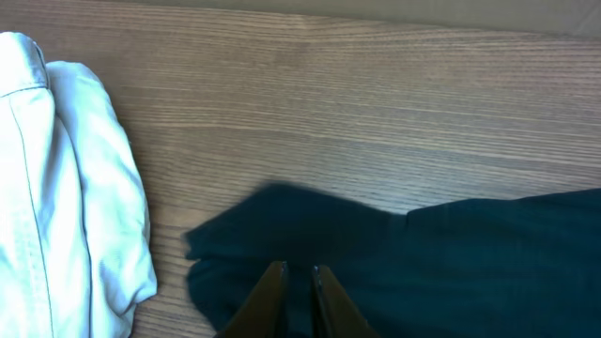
* **the black garment at (451, 253) z distance from camera (millimeters):** 242
* **point (480, 176) distance from lens (millimeters):** 271
* **front-most of point (285, 204), point (258, 41):** point (285, 204)
* **range to point (584, 189) (millimeters):** 262
* **closer to camera (point (331, 295) vs point (18, 222)):** point (331, 295)
* **range to point (449, 84) (millimeters):** 315
